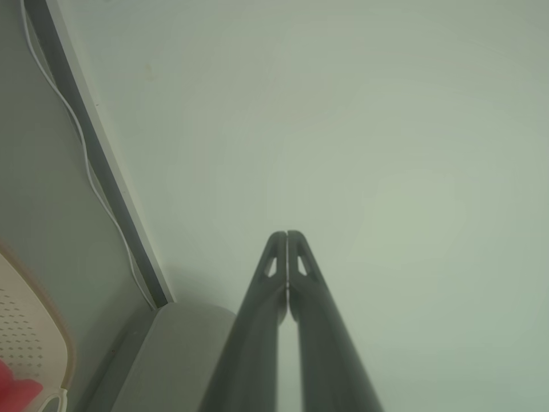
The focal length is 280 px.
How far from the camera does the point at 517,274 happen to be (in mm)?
732

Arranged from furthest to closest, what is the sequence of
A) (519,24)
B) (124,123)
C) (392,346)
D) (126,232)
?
(392,346) → (126,232) → (124,123) → (519,24)

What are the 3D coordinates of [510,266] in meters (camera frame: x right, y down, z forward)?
(0.671, 0.170, 0.723)

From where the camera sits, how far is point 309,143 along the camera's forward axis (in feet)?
2.093

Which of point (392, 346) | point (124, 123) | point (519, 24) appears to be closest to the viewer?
point (519, 24)

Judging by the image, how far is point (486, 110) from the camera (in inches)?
21.88

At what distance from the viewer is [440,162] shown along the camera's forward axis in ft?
2.034

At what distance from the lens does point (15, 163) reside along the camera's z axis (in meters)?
0.520

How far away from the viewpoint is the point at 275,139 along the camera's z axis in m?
0.643

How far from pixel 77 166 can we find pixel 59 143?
65 mm

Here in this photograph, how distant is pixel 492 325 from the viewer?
0.838 m

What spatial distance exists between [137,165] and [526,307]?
1.206 metres

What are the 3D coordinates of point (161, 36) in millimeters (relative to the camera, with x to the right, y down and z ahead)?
(-222, -335, 567)

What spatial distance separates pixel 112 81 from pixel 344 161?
0.538 m

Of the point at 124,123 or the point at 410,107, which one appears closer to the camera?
the point at 410,107

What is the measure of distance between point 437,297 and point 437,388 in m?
0.553

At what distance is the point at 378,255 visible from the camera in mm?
763

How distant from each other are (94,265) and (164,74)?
481mm

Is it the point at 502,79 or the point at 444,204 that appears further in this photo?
the point at 444,204

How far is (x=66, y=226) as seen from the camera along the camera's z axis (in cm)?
62.1

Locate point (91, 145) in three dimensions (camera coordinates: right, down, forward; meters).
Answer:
(-0.431, -0.143, 0.682)

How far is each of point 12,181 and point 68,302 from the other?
0.888 ft
